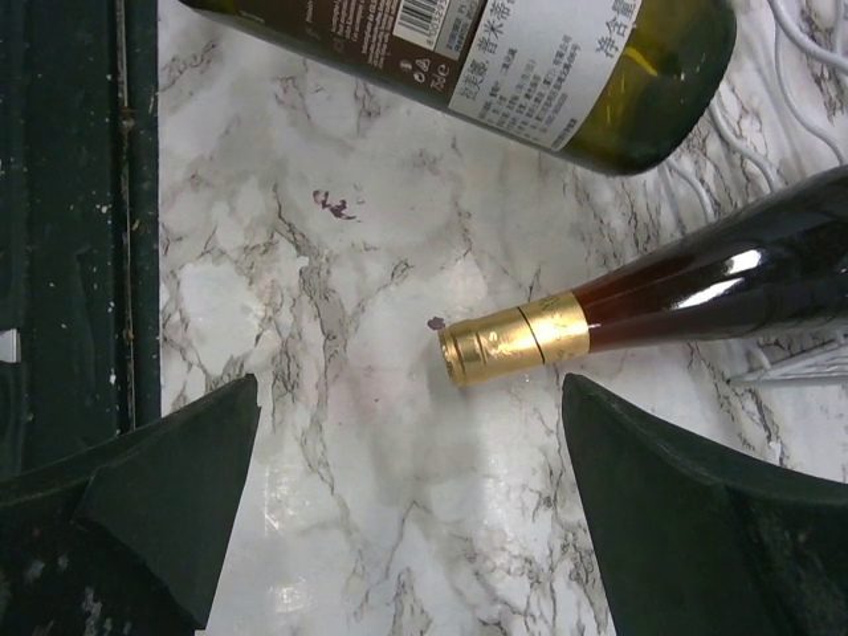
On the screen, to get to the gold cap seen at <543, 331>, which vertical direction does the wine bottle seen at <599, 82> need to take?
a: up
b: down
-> b
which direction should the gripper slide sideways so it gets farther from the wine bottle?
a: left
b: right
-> a
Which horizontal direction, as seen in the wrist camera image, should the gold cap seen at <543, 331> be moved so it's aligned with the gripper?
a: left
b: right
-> a
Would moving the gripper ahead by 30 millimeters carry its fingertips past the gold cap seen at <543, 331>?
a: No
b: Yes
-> a
